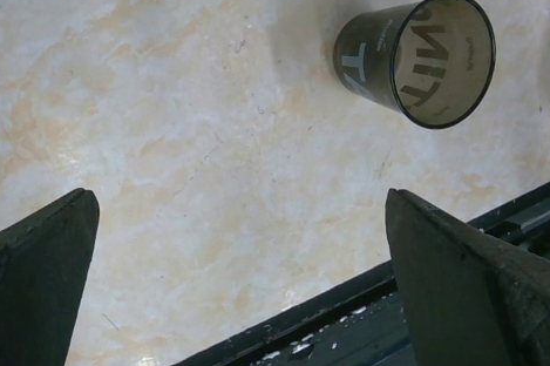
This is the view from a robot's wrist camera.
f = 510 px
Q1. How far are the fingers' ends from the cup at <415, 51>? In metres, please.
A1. ~0.301 metres

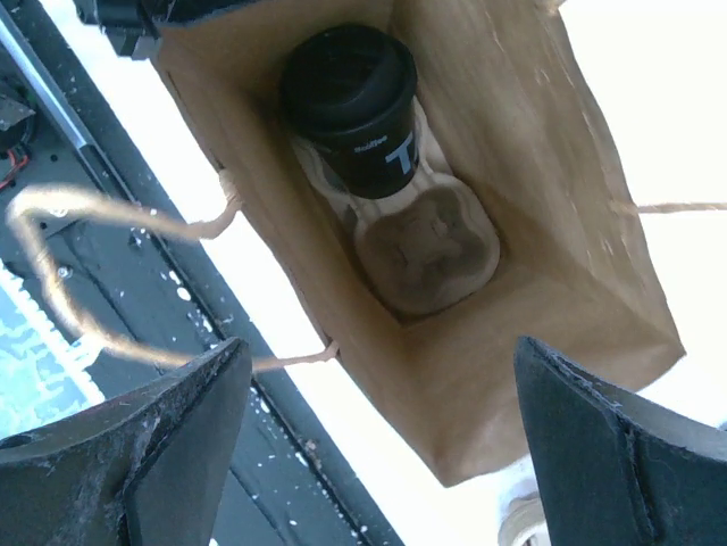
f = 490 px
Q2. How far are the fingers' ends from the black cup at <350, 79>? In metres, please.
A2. ~0.185 metres

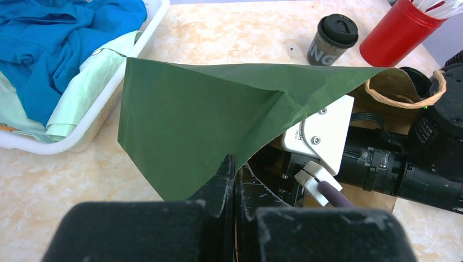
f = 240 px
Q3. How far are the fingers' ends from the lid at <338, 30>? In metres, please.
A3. ~0.449 metres

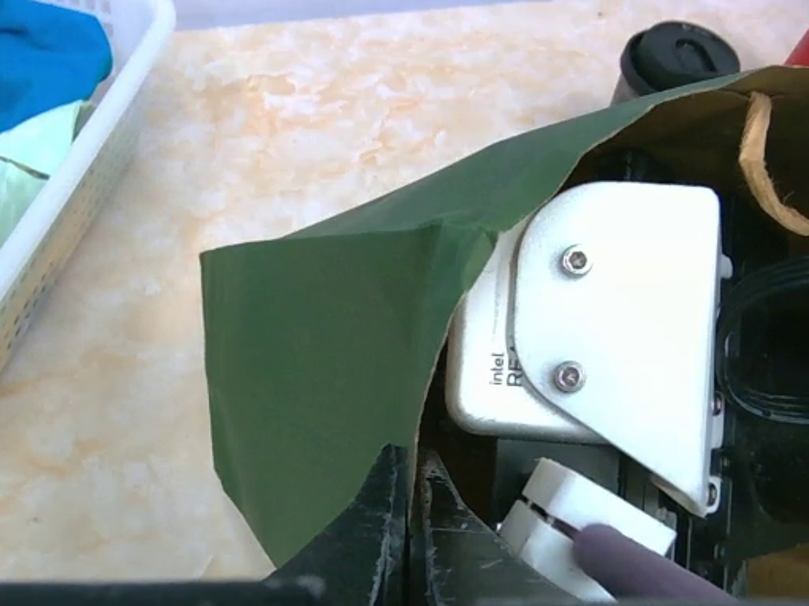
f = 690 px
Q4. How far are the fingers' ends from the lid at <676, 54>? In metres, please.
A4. ~0.446 metres

